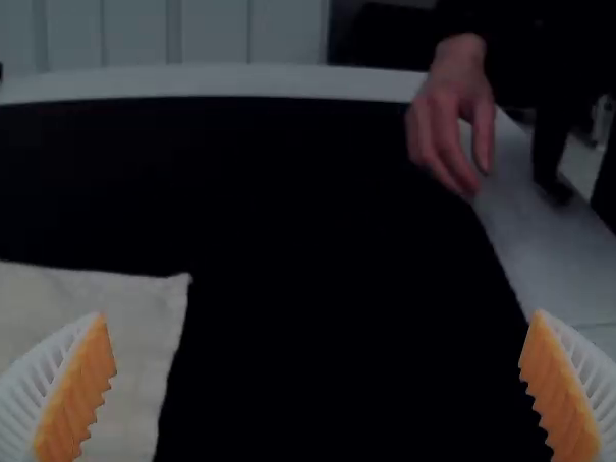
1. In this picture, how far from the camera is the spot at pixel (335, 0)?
Approx. 3.27 m
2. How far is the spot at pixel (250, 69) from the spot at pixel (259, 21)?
Approx. 2.33 m
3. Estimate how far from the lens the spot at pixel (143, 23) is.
Approx. 3.10 m
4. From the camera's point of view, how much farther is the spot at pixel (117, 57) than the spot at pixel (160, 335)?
Approx. 2.82 m
